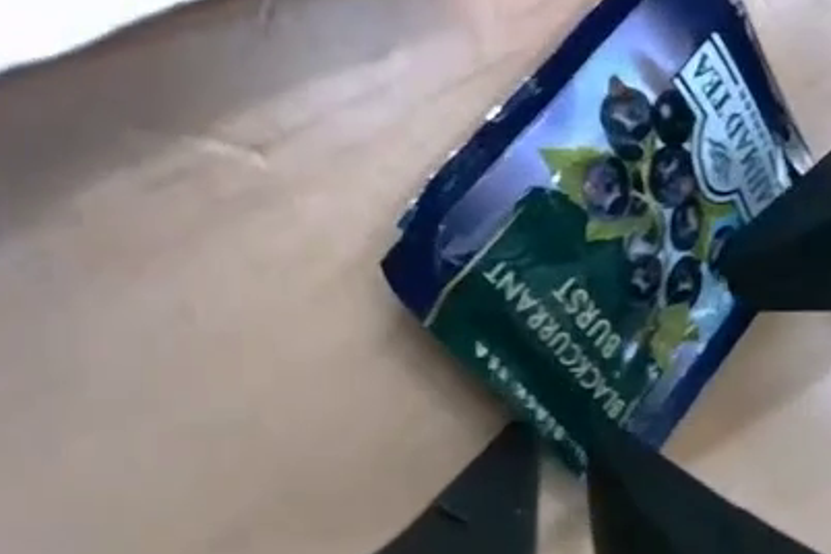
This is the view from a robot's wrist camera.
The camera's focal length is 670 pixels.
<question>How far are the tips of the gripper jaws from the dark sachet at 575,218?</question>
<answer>38 mm</answer>
